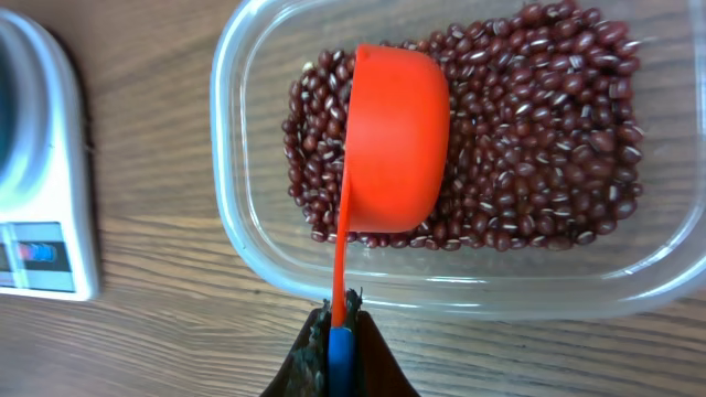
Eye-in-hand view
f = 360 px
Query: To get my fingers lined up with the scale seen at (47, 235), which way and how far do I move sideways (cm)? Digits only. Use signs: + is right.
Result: -23
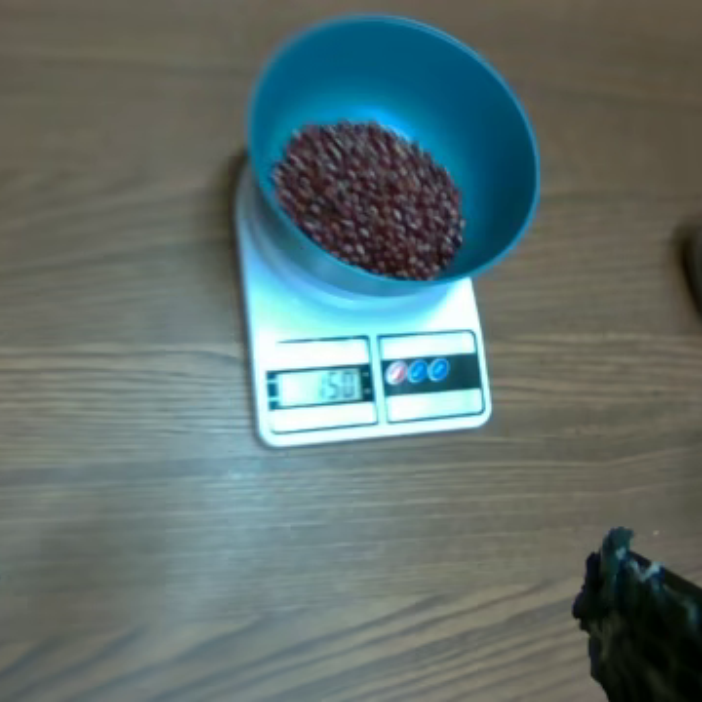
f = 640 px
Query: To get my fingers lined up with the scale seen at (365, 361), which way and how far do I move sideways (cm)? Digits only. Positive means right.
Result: 4
